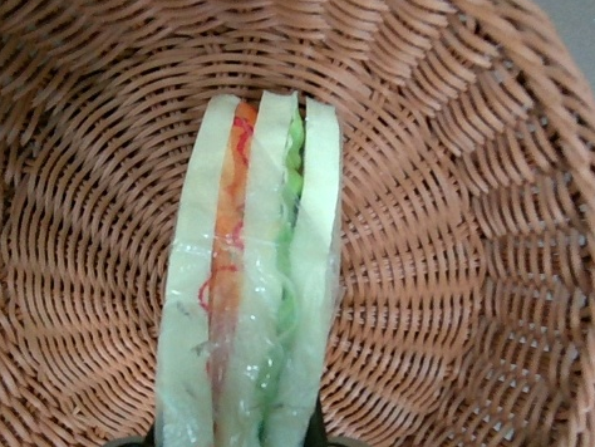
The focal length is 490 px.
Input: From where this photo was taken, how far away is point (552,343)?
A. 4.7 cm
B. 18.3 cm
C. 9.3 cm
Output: B. 18.3 cm
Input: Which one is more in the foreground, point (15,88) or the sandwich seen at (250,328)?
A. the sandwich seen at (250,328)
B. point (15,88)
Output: A. the sandwich seen at (250,328)
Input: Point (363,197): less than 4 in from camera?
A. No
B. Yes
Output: A. No
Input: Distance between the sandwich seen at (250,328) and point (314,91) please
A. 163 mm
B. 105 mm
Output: B. 105 mm
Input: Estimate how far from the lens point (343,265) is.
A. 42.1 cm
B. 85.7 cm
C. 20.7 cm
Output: C. 20.7 cm
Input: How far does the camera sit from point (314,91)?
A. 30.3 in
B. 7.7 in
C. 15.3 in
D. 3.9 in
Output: B. 7.7 in
